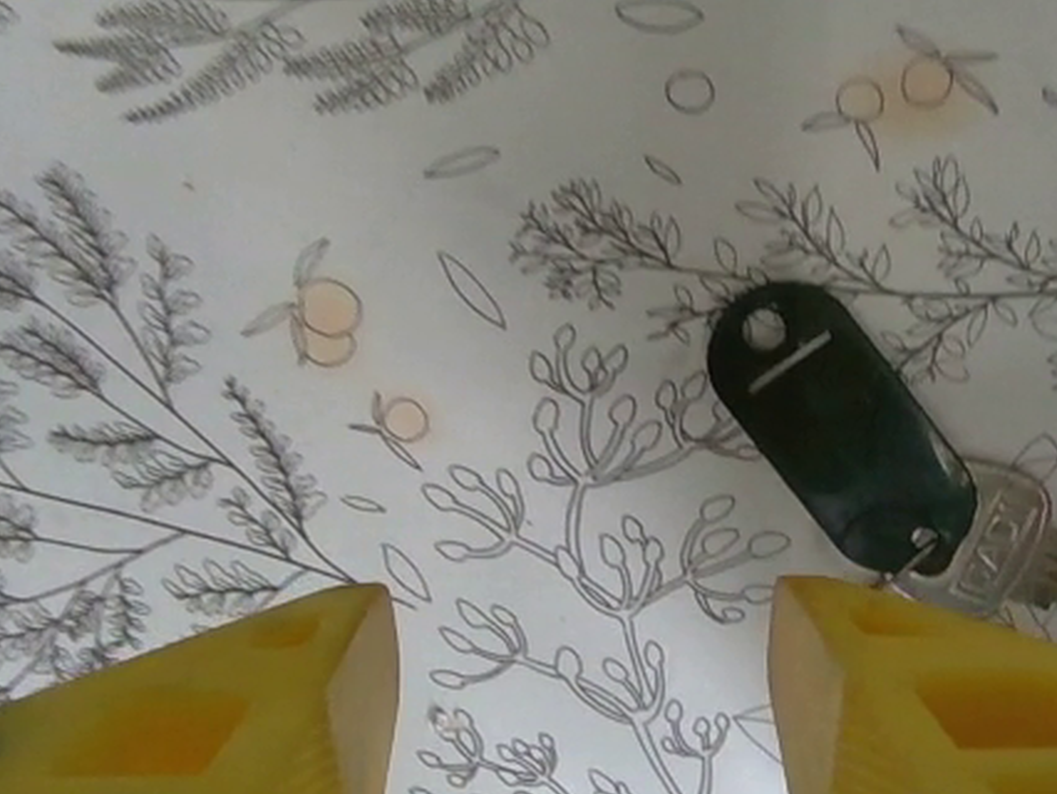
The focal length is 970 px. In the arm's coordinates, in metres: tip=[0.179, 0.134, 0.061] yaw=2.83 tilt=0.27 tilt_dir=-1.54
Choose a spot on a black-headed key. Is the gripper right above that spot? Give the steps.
Black-headed key: pixel (834, 428)
Spot straight below the gripper: (613, 437)
Error right in the image ≈ 0.032 m
Error up in the image ≈ 0.003 m
Image right, in the arm's axes = (cos(yaw), sin(yaw)) = (cos(2.83), sin(2.83)) = (-0.952, 0.307)
Image up, in the arm's axes = (-sin(yaw), cos(yaw)) = (-0.307, -0.952)
Move = error right · image right + error up · image up = 0.032 · (-0.952, 0.307) + 0.003 · (-0.307, -0.952) = (-0.031, 0.007) m
New position = tip + move = (0.179, 0.134) + (-0.031, 0.007) = (0.148, 0.141) m
Distance to move = √((-0.031)² + 0.007²) = 0.032 m
Lined up (within 0.02 m)? 0.032 ≥ 0.02, so no
